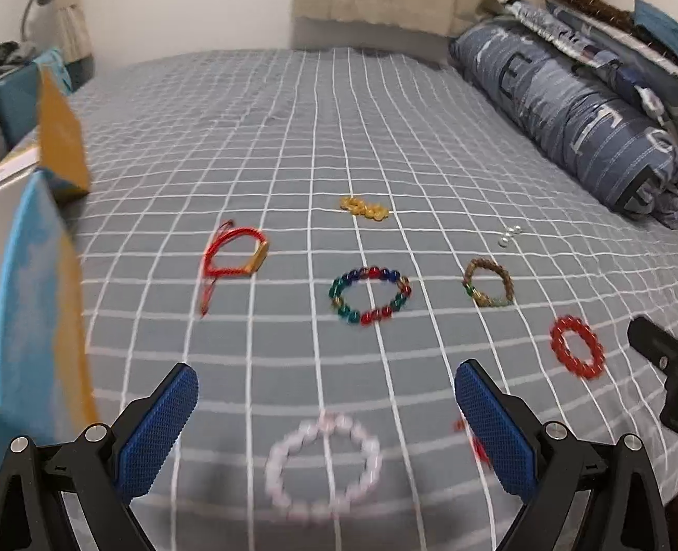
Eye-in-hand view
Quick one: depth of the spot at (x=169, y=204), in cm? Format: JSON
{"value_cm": 34.3}

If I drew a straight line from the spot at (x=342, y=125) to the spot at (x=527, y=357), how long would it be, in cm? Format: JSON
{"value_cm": 52.5}

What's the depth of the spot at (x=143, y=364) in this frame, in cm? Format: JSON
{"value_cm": 20.4}

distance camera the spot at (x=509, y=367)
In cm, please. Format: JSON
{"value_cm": 23.4}

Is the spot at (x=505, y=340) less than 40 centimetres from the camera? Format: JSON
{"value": true}

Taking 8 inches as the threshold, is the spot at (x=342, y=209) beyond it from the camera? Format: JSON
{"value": true}

